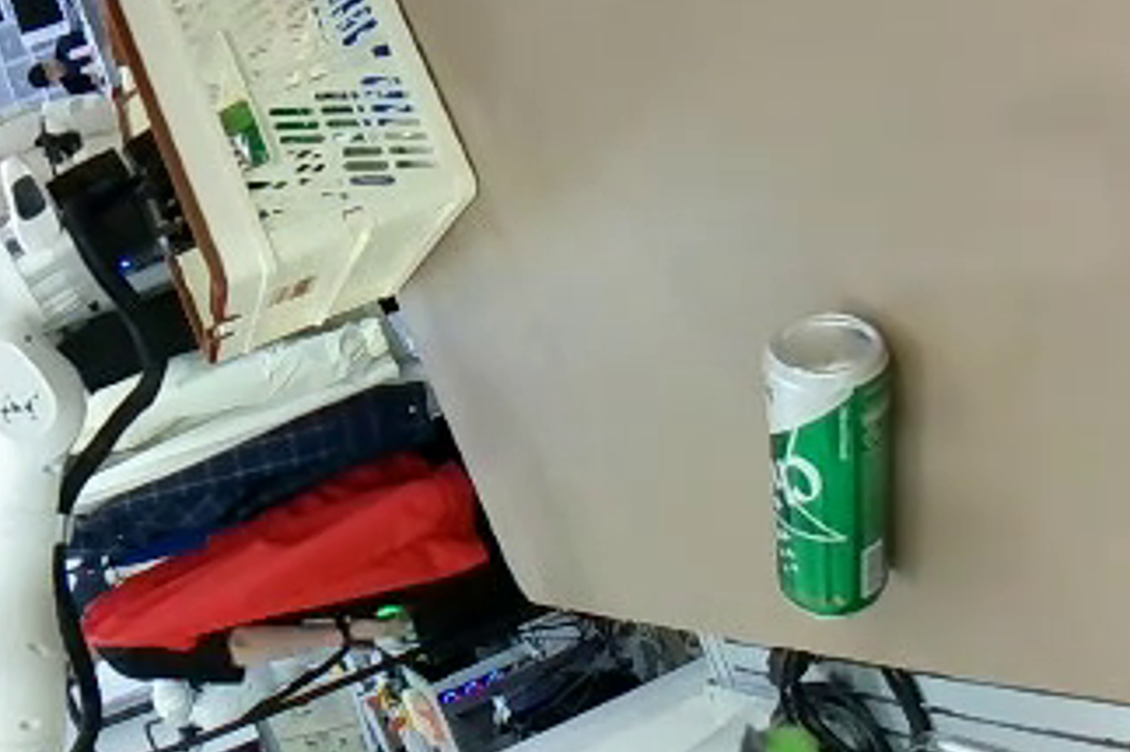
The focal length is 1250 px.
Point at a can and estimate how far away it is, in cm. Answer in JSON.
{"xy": [827, 369], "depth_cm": 48.7}
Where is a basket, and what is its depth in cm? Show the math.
Location: (281, 89)
Edge pixels: (168, 170), (427, 74)
Apparent span = √((427 - 168)² + (170 - 74)²) = 276 px
True span ≈ 20.4 cm
Depth = focal length · true span / apparent span = 1250 · 20.4 / 276 = 92.4 cm
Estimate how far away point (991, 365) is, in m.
0.435
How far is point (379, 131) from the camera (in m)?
0.898
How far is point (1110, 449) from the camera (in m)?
0.385
